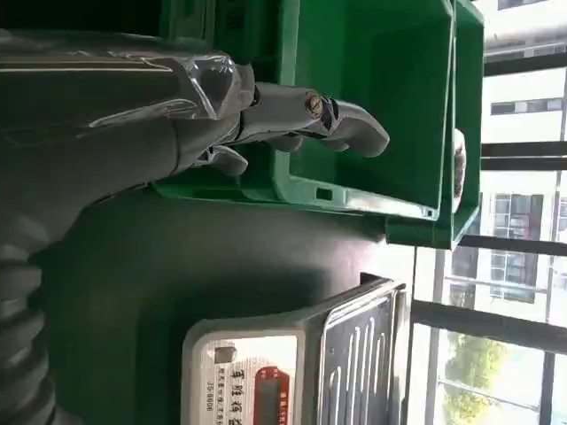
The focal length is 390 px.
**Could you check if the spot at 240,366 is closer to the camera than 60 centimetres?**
Yes.

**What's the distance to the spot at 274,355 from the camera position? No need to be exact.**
About 30 centimetres.

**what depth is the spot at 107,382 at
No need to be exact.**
About 25 centimetres.

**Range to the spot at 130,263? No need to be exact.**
About 26 centimetres.

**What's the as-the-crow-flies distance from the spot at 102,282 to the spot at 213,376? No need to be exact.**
About 10 centimetres.

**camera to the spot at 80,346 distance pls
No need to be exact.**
About 24 centimetres.

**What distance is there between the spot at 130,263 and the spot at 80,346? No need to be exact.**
About 6 centimetres.

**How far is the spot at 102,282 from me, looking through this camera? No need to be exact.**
About 25 centimetres.

